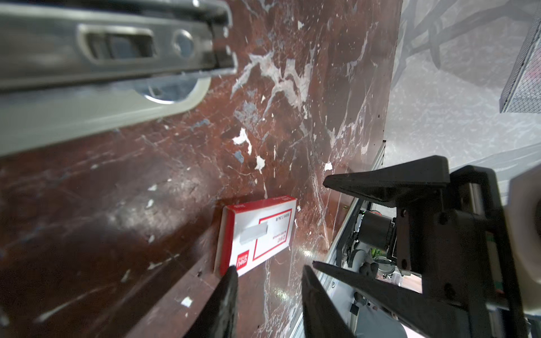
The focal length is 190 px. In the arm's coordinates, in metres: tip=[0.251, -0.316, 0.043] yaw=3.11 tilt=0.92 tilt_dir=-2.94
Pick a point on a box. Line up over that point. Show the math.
Box: pixel (256, 227)
Where the gripper would land: (236, 257)
Error right in the picture ≈ 0.018 m
Error up in the picture ≈ 0.010 m
Picture right, in the arm's axes = (cos(yaw), sin(yaw)) = (cos(3.11), sin(3.11)) = (-1.000, 0.032)
Picture up, in the arm's axes = (-sin(yaw), cos(yaw)) = (-0.032, -1.000)
Move = error right × picture right + error up × picture up = 0.018 × (-1.000, 0.032) + 0.010 × (-0.032, -1.000) = (-0.018, -0.009) m
Target = tip + move = (0.251, -0.316) + (-0.018, -0.009) = (0.233, -0.325) m
Distance to move = √((-0.018)² + (-0.009)²) = 0.02012 m
Already lined up (within 0.02 m)? 0.02012 ≥ 0.02, so no
